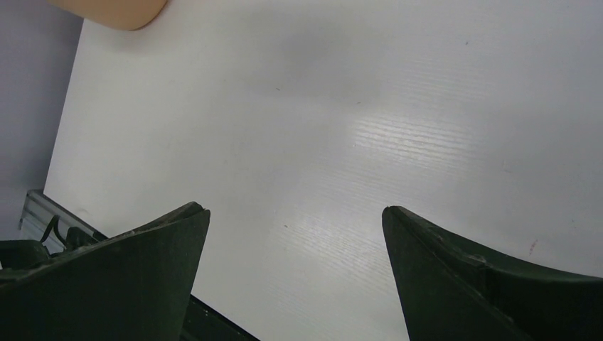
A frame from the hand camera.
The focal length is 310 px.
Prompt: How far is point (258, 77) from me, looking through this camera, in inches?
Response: Estimated at 15.8 in.

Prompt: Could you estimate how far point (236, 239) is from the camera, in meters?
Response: That's 0.400 m.

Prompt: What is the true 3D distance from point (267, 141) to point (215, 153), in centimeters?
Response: Looks like 8.7 cm.

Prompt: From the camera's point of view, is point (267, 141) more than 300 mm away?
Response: Yes.

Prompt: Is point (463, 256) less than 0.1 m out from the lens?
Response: Yes.

